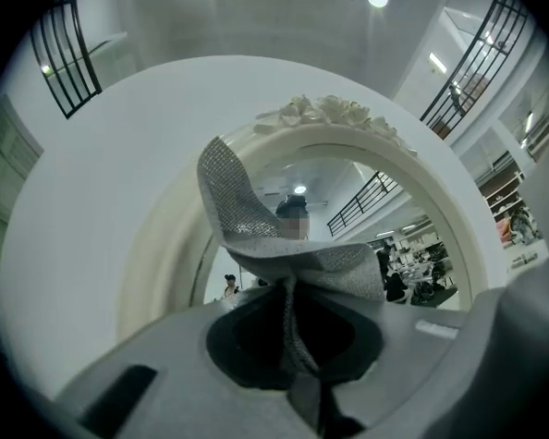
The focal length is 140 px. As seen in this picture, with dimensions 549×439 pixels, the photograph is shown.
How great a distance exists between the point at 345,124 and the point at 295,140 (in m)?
0.098

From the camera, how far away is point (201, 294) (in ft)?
0.355

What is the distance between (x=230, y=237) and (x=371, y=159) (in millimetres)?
275

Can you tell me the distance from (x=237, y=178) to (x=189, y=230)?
0.051m

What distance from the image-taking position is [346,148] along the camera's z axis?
0.210 meters

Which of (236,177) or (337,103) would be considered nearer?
(236,177)

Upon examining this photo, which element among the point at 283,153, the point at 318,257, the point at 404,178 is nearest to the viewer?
the point at 318,257

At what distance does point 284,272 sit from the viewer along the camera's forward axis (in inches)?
3.80

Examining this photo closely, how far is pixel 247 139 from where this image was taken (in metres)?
0.133

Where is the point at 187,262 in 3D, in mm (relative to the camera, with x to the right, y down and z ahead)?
(-65, 32, 93)

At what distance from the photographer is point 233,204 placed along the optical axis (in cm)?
10.1

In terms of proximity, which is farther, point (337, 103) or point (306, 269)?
point (337, 103)

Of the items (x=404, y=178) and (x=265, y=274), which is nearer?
(x=265, y=274)

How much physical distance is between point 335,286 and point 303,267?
0.084ft

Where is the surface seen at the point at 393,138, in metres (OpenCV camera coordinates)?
(0.215, -0.151, 0.183)

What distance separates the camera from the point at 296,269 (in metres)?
0.095

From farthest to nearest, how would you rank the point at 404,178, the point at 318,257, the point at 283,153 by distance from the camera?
the point at 404,178 → the point at 283,153 → the point at 318,257

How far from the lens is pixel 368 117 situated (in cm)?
17.9

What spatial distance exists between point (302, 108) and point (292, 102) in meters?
0.018

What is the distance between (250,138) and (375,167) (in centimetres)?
24.0

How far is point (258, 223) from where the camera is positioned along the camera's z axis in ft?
0.341

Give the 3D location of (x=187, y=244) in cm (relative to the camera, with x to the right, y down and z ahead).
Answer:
(-6.3, 1.8, 9.2)

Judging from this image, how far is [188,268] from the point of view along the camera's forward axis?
0.094m
